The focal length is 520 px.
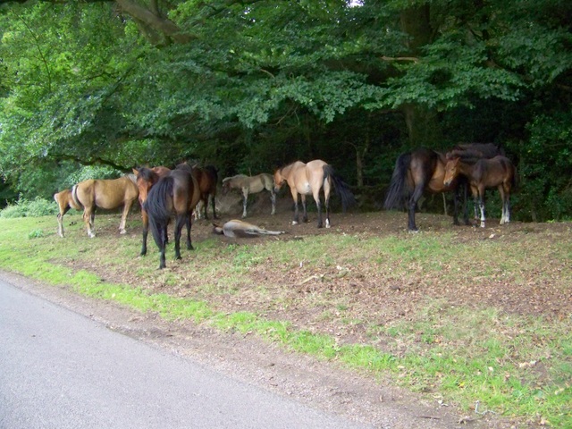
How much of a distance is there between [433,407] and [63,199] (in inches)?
576

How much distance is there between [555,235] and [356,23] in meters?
6.77

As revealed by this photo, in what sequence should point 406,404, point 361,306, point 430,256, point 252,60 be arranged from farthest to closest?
1. point 252,60
2. point 430,256
3. point 361,306
4. point 406,404

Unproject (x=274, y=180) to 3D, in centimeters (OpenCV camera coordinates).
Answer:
(-36, -107, 1670)

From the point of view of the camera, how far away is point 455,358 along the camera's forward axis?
17.3ft

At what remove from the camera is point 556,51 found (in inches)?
402

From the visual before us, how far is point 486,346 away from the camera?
544cm

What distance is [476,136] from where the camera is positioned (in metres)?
15.9

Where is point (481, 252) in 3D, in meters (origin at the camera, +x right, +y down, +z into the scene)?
(3.27, 0.64, 8.77)

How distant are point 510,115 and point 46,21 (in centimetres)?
1473

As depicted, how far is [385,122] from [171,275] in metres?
10.8

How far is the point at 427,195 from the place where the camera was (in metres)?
16.7

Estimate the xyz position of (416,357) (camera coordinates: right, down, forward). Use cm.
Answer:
(135, 147, 539)

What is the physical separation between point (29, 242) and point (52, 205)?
509 inches

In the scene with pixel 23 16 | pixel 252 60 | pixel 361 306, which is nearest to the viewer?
pixel 361 306

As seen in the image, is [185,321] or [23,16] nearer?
[185,321]

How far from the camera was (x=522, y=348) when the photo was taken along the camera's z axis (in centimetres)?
532

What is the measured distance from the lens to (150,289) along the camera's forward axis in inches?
364

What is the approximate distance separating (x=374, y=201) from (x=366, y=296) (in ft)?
32.7

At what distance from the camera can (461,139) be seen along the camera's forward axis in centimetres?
1611

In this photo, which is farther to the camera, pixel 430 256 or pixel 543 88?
pixel 543 88

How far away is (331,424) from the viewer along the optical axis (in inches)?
167

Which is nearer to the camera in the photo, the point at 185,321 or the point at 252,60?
the point at 185,321
